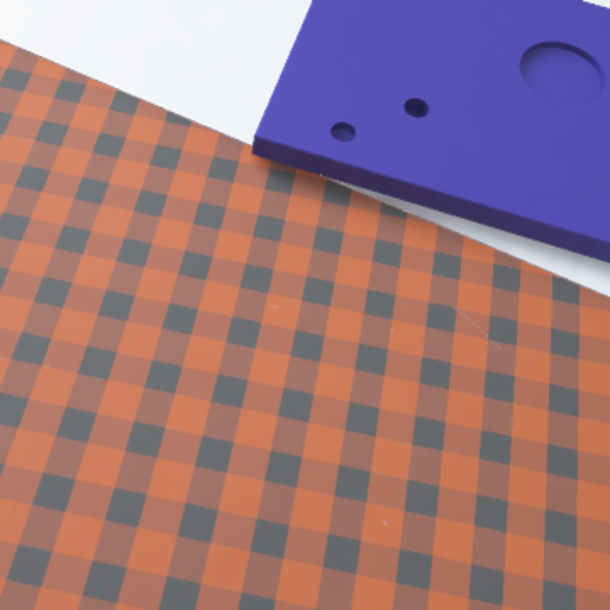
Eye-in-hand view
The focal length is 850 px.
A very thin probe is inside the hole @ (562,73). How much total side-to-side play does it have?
0.03 m.
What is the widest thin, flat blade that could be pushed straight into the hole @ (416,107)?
0.01 m.
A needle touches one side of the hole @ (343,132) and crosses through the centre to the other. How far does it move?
0.01 m.
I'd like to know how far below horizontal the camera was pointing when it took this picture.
60 degrees.
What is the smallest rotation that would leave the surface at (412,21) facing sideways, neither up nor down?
90 degrees.
